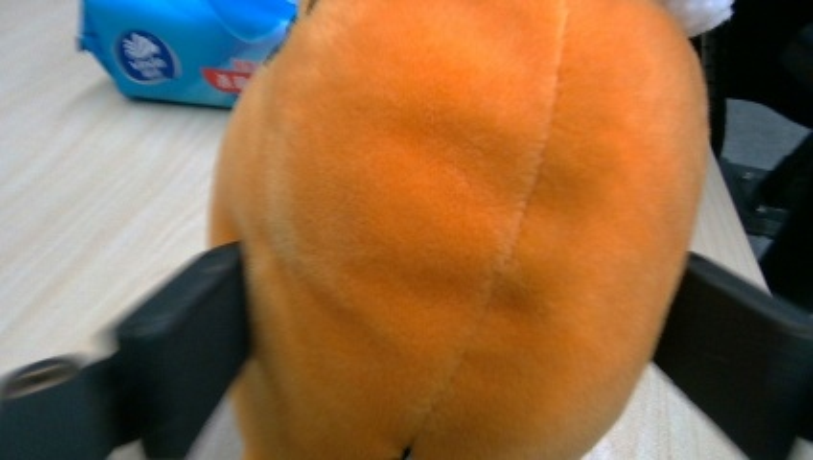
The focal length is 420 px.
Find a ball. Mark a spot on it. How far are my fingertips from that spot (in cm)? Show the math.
Where the fingertips would meet: pixel (441, 257), depth ≈ 11.4 cm
Ball: pixel (461, 230), depth ≈ 5.8 cm
Forward = object depth − fingertip depth = 5.8 − 11.4 = -5.6 cm
Right of the fingertips ≈ -0.2 cm
Down from the fingertips ≈ -0.7 cm
Straight-line distance = √(forward² + right² + down²) = √((-5.6)² + (-0.2)² + (-0.7)²) = 5.6 cm
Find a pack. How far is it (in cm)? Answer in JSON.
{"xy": [186, 48], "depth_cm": 21.3}
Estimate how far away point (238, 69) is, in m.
0.217
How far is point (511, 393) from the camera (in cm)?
6.2
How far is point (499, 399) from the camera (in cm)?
6.2
